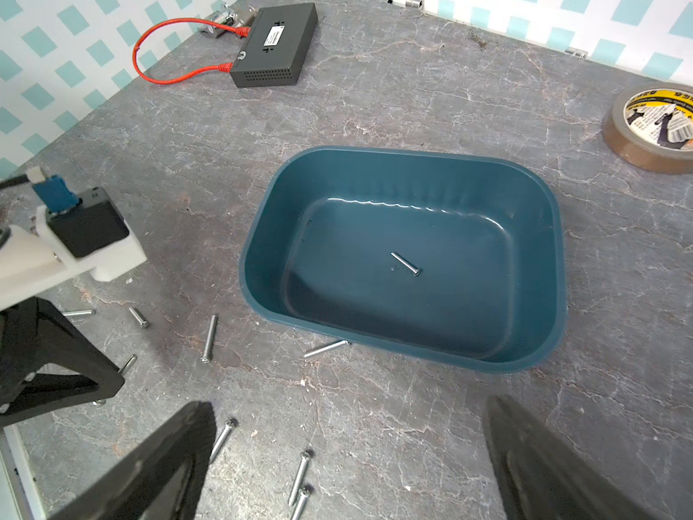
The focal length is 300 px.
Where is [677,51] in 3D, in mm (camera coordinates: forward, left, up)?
(344, -391, 230)

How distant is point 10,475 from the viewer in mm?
282

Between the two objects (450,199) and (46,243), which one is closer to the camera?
(46,243)

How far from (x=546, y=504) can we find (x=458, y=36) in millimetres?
524

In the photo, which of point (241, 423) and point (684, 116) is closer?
point (241, 423)

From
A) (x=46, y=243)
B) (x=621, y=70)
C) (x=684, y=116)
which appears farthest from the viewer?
(x=621, y=70)

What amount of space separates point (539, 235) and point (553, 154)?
5.62 inches

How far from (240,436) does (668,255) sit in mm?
406

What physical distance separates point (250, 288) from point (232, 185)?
0.624ft

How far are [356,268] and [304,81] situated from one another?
1.000 ft

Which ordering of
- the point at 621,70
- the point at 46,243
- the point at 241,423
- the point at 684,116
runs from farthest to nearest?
the point at 621,70, the point at 684,116, the point at 241,423, the point at 46,243

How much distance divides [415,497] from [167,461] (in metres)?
0.213

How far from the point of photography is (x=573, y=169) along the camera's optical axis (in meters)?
0.315

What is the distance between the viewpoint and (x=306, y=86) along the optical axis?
44.4 centimetres

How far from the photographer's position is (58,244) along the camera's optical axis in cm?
17.2

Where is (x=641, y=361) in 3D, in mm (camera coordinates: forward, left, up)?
(235, -233, -75)

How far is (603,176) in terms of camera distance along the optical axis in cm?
30.6

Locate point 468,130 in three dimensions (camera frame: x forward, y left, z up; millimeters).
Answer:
(360, -148, 148)

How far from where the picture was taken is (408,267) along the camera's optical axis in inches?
11.63

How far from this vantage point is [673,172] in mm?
291

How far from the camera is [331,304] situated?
294mm

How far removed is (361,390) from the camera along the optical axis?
262mm

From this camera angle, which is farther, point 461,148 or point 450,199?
point 461,148
